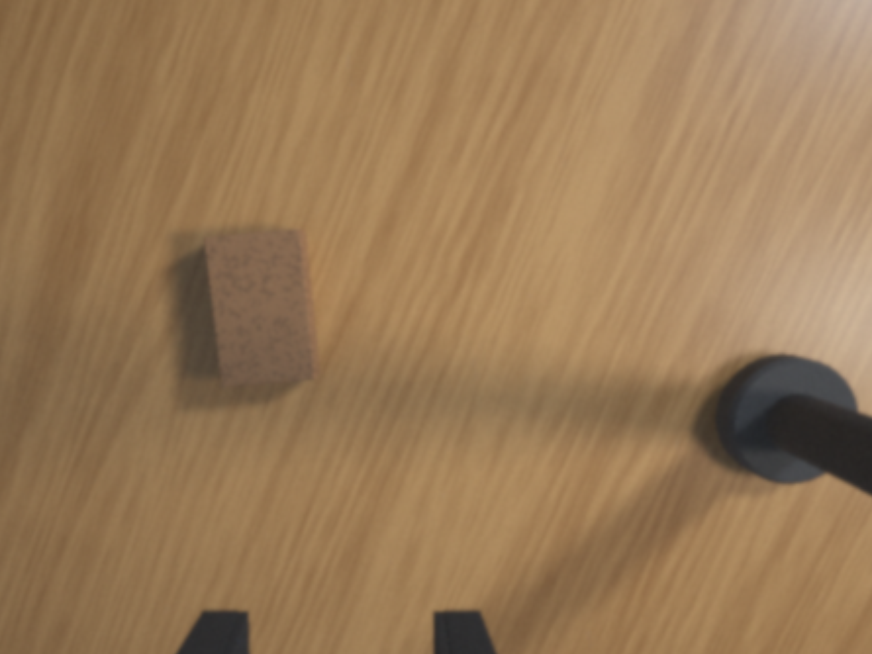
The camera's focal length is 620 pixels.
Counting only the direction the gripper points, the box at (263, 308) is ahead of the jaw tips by 274 millimeters.
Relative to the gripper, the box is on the left.
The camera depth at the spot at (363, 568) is 457 millimeters.
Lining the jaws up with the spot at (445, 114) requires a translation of 51 millimeters right and 179 millimeters up.
